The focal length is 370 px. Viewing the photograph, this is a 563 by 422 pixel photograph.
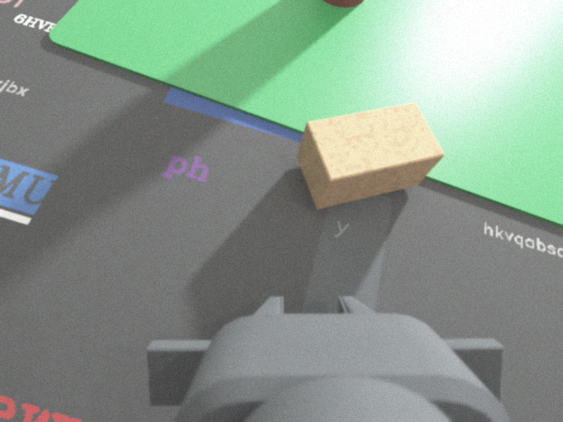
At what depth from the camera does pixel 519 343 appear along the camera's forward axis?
0.185 metres

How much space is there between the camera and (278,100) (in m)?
0.229

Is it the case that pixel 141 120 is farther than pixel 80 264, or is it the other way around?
pixel 141 120

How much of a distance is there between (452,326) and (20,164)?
23.8cm

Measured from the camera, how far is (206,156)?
210mm

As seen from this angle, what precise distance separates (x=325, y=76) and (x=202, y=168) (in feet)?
0.341

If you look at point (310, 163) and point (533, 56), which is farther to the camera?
point (533, 56)

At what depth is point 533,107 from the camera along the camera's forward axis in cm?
25.3

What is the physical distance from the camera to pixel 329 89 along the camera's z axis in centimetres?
23.8

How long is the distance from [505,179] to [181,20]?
0.232 m

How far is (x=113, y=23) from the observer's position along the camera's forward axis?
241mm

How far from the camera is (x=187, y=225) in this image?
0.191m

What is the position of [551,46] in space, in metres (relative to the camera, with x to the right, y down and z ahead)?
(0.206, -0.126, 0.283)

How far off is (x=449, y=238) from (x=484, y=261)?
21 millimetres

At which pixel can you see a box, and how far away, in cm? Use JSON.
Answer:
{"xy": [367, 154], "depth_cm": 18.0}

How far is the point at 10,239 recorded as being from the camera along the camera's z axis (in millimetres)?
178

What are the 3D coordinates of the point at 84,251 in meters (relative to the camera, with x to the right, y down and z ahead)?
(-0.095, 0.020, 0.179)

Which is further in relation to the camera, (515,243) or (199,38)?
(199,38)
